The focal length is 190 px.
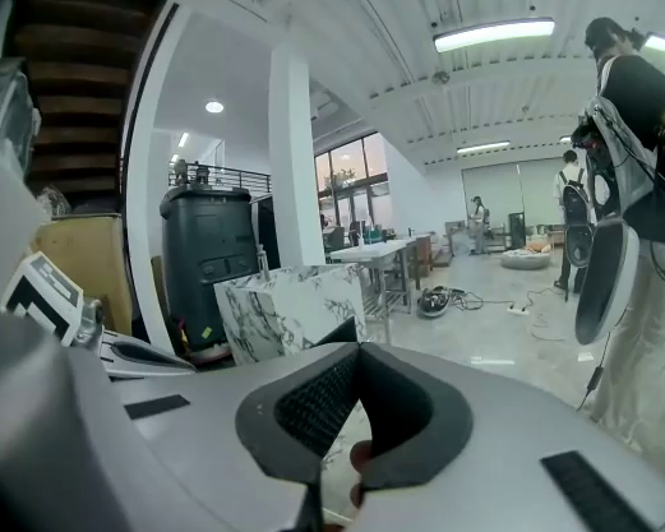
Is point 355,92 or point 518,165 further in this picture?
point 518,165

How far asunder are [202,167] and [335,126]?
15.302ft

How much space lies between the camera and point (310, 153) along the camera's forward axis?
4.086 feet

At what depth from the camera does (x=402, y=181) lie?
563.0cm

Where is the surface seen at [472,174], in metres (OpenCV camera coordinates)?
(4.042, -2.647, 4.345)

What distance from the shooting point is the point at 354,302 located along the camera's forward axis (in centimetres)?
83.3

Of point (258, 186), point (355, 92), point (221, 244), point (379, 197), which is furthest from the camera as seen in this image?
point (258, 186)

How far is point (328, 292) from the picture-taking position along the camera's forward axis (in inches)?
27.62

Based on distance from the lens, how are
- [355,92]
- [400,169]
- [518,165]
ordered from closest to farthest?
[355,92], [518,165], [400,169]

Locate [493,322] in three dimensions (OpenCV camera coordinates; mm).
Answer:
(1441, 555, 1392)

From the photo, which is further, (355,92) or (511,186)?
(511,186)

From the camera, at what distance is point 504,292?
1.879 m

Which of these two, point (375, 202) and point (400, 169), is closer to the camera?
point (400, 169)

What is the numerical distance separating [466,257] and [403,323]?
3930 millimetres

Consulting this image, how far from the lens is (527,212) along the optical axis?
355.5cm

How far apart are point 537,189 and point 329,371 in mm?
6644

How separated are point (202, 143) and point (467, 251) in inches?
346.79

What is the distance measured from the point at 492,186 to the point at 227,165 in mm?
8338

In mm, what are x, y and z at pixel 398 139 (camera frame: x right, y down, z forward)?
(1303, -2581, 3302)

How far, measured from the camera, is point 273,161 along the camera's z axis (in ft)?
4.055

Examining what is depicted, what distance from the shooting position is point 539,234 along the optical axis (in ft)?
11.293

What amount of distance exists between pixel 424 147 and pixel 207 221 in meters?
4.566

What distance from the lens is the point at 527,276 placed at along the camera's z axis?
2.122 metres
